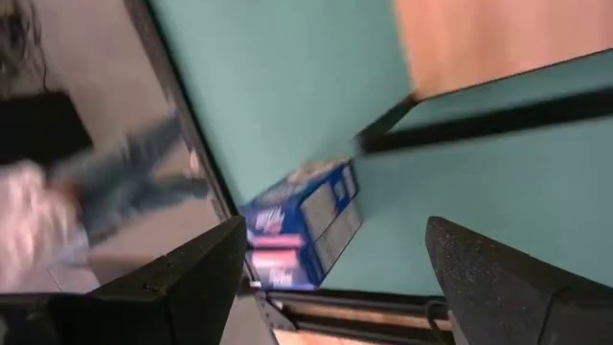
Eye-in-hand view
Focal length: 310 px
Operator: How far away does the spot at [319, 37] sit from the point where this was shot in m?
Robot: 0.34 m.
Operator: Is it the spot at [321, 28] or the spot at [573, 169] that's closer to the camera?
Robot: The spot at [573, 169].
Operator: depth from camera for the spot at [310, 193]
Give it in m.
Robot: 0.29 m.
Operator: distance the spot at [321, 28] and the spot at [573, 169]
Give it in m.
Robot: 0.28 m.
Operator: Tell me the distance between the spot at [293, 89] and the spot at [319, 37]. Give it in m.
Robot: 0.07 m.
